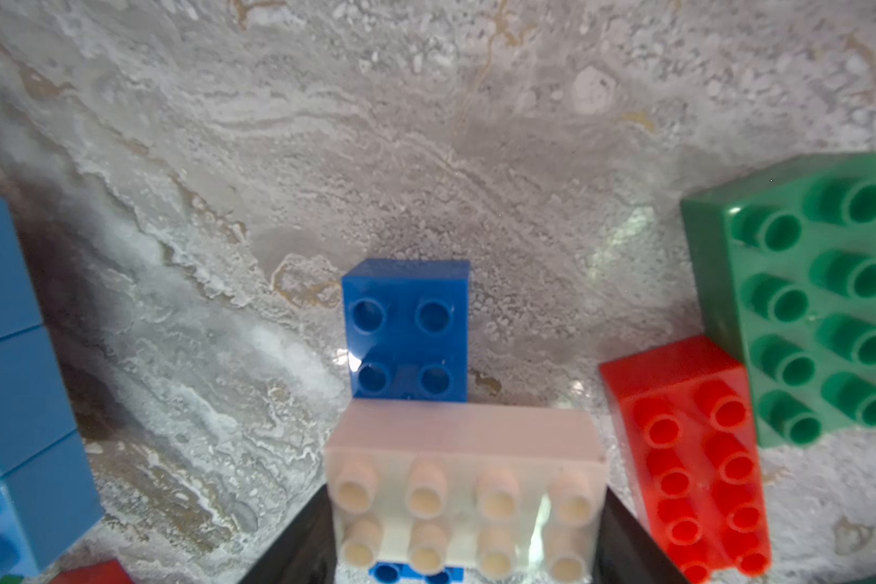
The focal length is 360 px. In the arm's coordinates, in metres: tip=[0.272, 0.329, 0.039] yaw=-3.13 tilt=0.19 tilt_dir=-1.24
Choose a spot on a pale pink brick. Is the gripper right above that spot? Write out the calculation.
Pale pink brick: pixel (467, 445)
Where the gripper would land: (461, 504)
Gap right in the image ≈ 0.001 m
Gap up in the image ≈ 0.022 m
Image right, in the arm's axes = (cos(yaw), sin(yaw)) = (cos(-3.13), sin(-3.13)) = (-1.000, -0.012)
Image up, in the arm's axes = (-sin(yaw), cos(yaw)) = (0.012, -1.000)
Move = gap right × image right + gap up × image up = 0.001 × (-1.000, -0.012) + 0.022 × (0.012, -1.000) = (-0.001, -0.022) m
Target = tip + move = (0.272, 0.329) + (-0.001, -0.022) = (0.271, 0.307) m
Length of the move = √((-0.001)² + (-0.022)²) = 0.022 m
Lined up (within 0.02 m)? 0.022 ≥ 0.02, so no
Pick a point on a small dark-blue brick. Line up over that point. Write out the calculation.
Small dark-blue brick: pixel (406, 329)
Where the gripper would land: (461, 504)
Gap right in the image ≈ -0.016 m
Gap up in the image ≈ 0.042 m
Image right, in the arm's axes = (cos(yaw), sin(yaw)) = (cos(-3.13), sin(-3.13)) = (-1.000, -0.012)
Image up, in the arm's axes = (-sin(yaw), cos(yaw)) = (0.012, -1.000)
Move = gap right × image right + gap up × image up = -0.016 × (-1.000, -0.012) + 0.042 × (0.012, -1.000) = (0.017, -0.042) m
Target = tip + move = (0.272, 0.329) + (0.017, -0.042) = (0.289, 0.287) m
Length of the move = √(0.017² + (-0.042)²) = 0.045 m
Lined up already (within 0.02 m)? 0.045 ≥ 0.02, so no
